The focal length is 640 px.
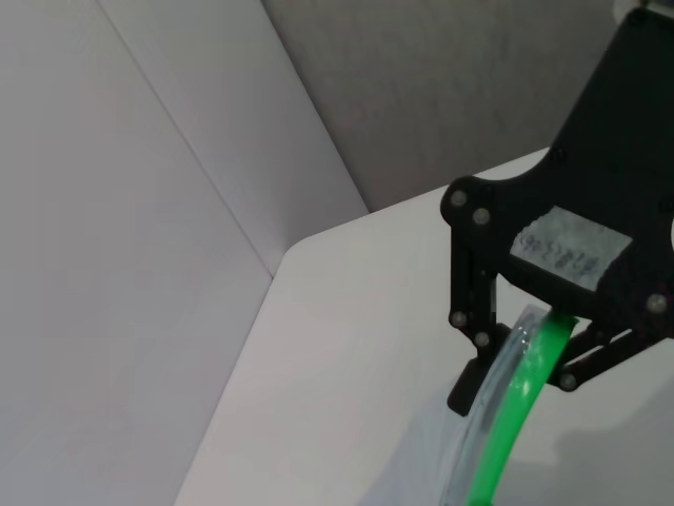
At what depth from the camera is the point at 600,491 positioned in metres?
0.344

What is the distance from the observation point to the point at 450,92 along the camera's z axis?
962 millimetres

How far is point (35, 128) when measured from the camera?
49.2cm

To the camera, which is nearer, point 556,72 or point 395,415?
point 395,415

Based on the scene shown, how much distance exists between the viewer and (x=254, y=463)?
19.42 inches

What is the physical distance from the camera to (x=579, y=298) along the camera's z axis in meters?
0.211

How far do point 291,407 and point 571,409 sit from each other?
0.741 ft

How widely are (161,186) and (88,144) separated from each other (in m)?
0.087

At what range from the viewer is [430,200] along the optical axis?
727 mm

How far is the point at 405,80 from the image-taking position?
3.168 ft

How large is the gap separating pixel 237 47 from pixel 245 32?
4.9 cm

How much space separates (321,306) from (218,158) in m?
0.210

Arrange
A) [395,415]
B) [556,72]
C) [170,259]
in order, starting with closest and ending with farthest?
[395,415] → [170,259] → [556,72]

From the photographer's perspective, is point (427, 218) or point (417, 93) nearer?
point (427, 218)

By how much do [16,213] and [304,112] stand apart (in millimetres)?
600

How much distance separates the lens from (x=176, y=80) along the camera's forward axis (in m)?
0.685

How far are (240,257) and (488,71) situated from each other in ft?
1.575

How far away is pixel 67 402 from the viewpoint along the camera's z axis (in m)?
0.444

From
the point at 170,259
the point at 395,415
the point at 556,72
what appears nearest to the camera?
the point at 395,415

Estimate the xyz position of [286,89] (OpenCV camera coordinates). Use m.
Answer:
(-0.063, -0.246, 0.947)

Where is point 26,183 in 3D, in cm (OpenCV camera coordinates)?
(-21.8, -5.2, 46.7)

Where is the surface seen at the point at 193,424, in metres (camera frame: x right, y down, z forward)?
(-0.117, 0.145, 0.553)

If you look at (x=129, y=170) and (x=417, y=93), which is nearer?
(x=129, y=170)
